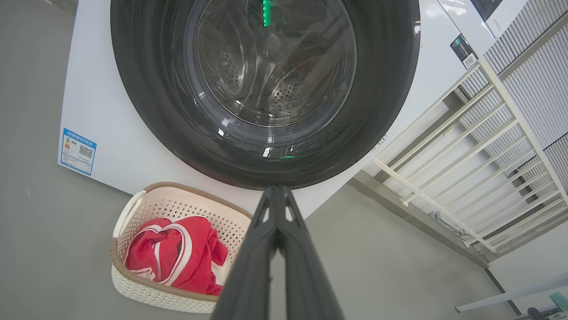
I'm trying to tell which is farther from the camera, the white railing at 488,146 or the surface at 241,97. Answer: the white railing at 488,146
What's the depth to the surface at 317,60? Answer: about 15.8 in
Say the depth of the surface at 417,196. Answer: about 72.5 in
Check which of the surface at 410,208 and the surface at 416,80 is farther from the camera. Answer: the surface at 410,208
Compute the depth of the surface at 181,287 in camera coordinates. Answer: about 16.6 in
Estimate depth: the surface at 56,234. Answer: about 16.4 in
